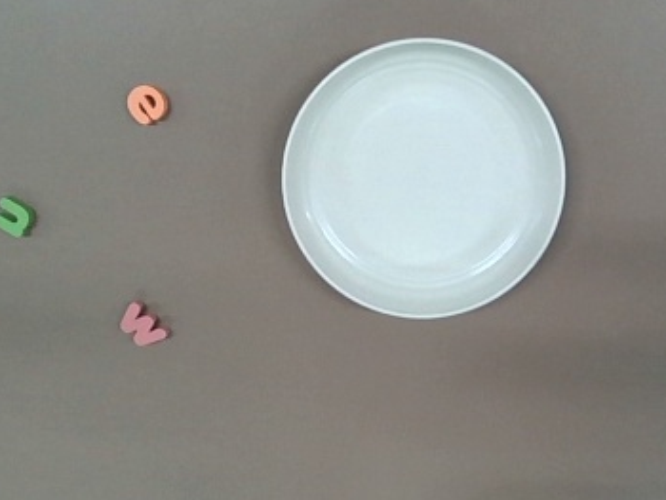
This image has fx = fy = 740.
### Quick one: depth of point column 465, row 379? A rough figure will do.
58 cm

### Looking at this photo, what's the depth of point column 550, row 267? A rough figure will do.
54 cm

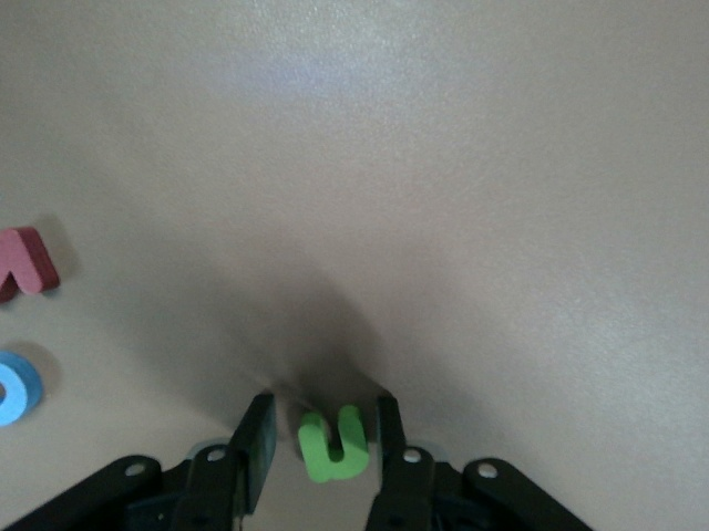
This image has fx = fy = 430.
### Quick one: depth of point column 247, row 332? A rough figure will do.
15 cm

### Looking at this photo, what's the depth of point column 452, row 120? A rough figure will do.
14 cm

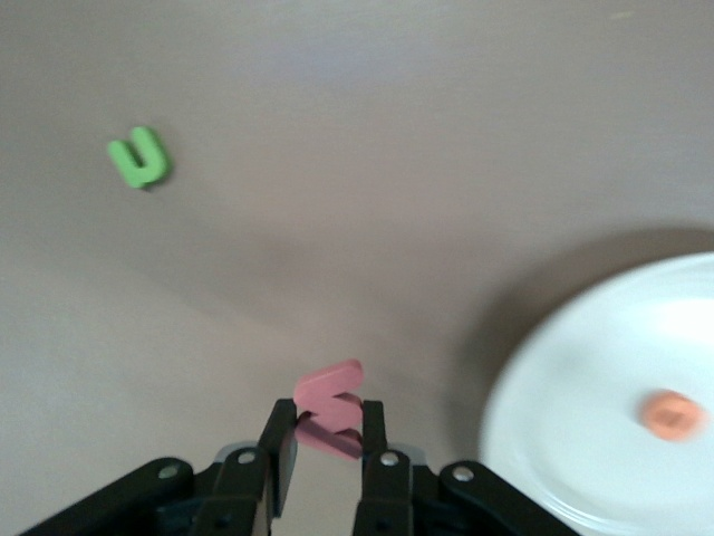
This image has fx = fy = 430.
### Quick one: depth of point column 287, row 456? A rough figure will do.
14 cm

### Looking at this photo, what's the depth of point column 148, row 255? A rough figure will do.
23 cm

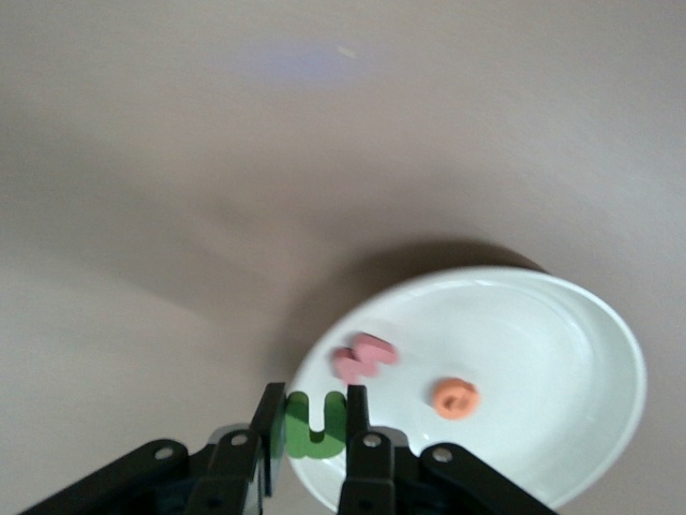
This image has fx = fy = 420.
### Quick one: depth of point column 309, row 168? A rough figure will do.
19 cm

### Looking at this photo, what's the depth of point column 295, row 497? A rough figure will do.
29 cm

